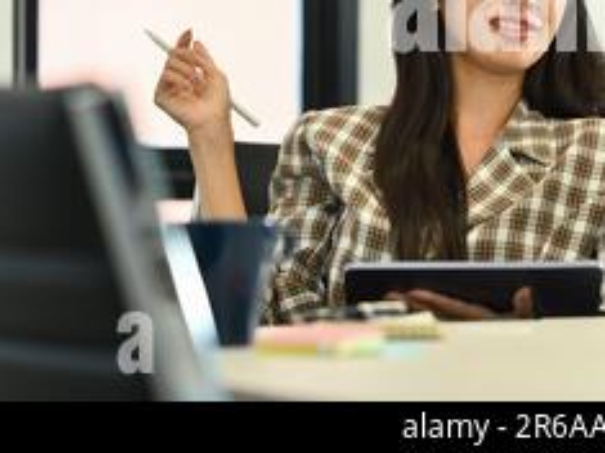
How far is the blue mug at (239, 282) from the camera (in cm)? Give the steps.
Opposite edges: (233, 221), (232, 346)
Real size ≈ 10.6 cm
Apparent size = sqrt((233 - 232)^2 + (346 - 221)^2) = 125 px
Focal length ≈ 2960 px
Distance = focal length * real size / apparent size = 2960 * 10.6 / 125 = 251.0 cm
